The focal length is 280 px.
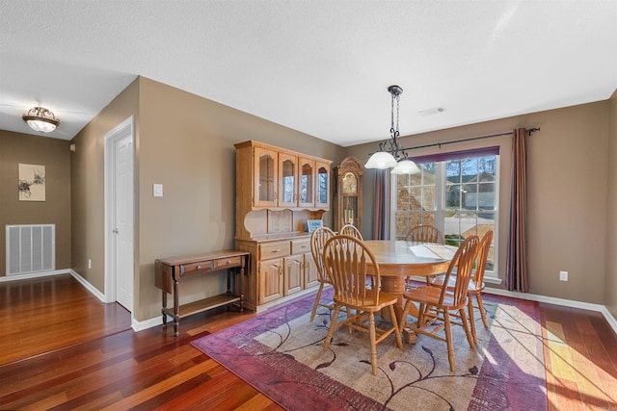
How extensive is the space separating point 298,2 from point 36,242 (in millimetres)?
5625

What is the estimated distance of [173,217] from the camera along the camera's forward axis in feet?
9.37

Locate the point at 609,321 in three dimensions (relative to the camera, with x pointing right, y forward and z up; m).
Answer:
(3.04, 2.82, -1.18)

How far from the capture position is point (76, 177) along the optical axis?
15.1ft

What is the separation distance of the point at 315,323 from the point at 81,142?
4.49 m

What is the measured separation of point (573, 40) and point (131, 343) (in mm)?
4183

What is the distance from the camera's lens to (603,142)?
314 cm

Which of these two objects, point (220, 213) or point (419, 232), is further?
point (419, 232)

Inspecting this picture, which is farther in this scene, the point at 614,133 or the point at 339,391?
the point at 614,133

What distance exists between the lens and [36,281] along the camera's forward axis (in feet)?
14.3

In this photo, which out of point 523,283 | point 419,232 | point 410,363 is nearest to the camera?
point 410,363

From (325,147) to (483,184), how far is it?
255 centimetres

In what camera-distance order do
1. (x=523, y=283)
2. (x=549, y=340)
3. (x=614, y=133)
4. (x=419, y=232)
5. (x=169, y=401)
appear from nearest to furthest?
(x=169, y=401) → (x=549, y=340) → (x=614, y=133) → (x=523, y=283) → (x=419, y=232)

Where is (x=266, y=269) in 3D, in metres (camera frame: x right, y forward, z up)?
(-0.48, 3.19, -0.74)

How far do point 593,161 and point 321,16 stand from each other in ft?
11.6

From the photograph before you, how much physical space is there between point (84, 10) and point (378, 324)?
3315 millimetres

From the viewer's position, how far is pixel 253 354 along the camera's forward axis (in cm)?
221

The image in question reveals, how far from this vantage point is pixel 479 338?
247 centimetres

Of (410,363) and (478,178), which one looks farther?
(478,178)

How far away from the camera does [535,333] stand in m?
2.57

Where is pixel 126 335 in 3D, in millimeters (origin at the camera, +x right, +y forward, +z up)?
(-1663, 2553, -1191)

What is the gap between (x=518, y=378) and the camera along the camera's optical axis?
1895 millimetres

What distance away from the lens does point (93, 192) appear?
3.85 m
